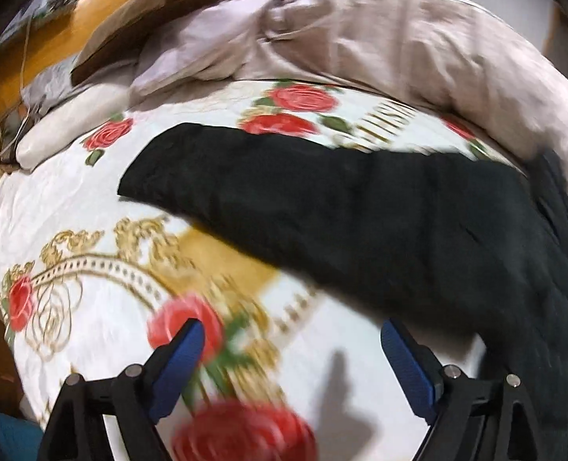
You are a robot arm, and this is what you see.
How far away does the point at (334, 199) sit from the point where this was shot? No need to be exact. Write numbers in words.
sixteen centimetres
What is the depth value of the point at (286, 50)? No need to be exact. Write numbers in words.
thirty-six centimetres
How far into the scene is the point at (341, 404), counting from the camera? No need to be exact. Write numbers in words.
eleven centimetres
